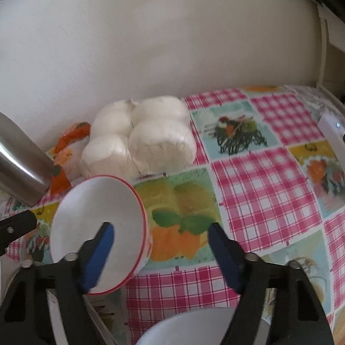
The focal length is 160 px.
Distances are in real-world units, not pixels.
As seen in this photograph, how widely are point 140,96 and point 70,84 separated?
0.530 ft

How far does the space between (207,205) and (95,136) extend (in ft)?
0.532

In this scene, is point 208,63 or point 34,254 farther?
point 208,63

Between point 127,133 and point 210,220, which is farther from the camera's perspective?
point 127,133

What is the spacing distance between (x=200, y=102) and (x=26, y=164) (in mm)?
353

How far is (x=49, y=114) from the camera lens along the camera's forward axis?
11.69 inches

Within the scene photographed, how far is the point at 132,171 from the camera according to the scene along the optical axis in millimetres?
190

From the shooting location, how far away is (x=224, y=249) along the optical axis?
0.266 feet

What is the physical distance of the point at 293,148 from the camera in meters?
0.192

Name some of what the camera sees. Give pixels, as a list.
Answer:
- steel thermos jug [4, 157]

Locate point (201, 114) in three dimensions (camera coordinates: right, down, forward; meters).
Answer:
(0.052, -0.102, 0.271)

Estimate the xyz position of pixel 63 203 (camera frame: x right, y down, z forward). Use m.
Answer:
(-0.116, 0.032, 0.143)

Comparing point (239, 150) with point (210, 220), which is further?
point (239, 150)

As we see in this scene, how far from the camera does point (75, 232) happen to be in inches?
5.62

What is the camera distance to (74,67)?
23.6 cm

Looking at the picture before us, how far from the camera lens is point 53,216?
0.698ft

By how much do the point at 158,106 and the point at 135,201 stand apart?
118mm

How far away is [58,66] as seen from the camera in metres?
0.219
